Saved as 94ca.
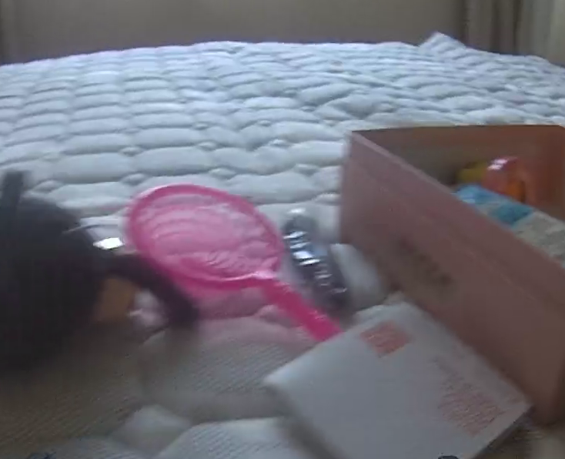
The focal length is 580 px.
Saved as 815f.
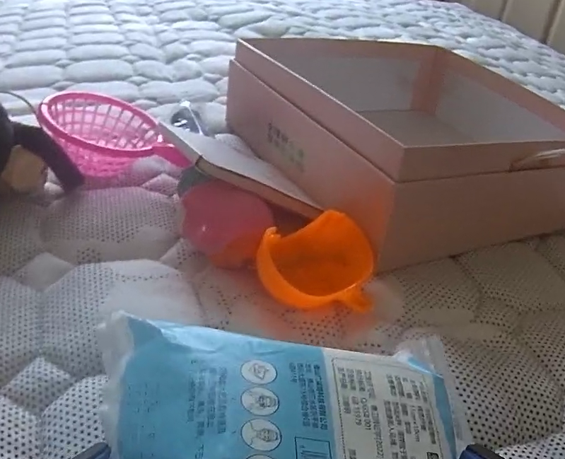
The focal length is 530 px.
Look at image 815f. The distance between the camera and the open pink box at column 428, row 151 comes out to 9.0 in.
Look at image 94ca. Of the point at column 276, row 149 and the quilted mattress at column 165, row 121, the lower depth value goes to the point at column 276, row 149.
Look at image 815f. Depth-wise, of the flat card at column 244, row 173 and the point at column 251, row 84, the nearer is the flat card at column 244, row 173.
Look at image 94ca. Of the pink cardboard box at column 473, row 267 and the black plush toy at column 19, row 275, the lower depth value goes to the black plush toy.
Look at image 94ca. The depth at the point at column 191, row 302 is 10.5 in.
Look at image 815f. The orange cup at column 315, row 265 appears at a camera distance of 9.4 in.
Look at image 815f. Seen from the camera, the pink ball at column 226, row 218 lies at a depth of 9.4 in.
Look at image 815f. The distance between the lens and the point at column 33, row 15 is 28.8 in.
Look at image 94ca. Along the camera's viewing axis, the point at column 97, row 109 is 27.0 in out.
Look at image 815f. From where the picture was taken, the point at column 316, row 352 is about 5.2 in away.
